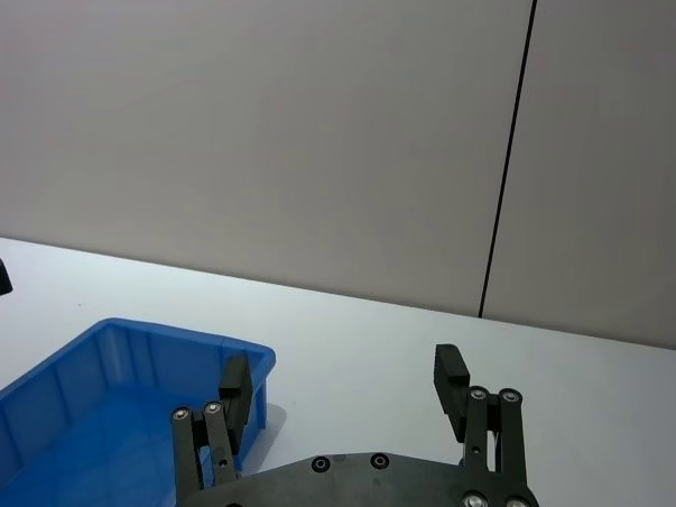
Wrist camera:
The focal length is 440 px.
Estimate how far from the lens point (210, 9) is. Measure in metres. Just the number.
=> 0.531
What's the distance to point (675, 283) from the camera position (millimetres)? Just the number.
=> 489
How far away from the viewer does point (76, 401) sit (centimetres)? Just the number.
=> 37.9
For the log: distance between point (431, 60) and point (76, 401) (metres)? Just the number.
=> 0.486
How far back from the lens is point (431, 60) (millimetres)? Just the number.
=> 482
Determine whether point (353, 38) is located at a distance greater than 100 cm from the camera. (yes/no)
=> No
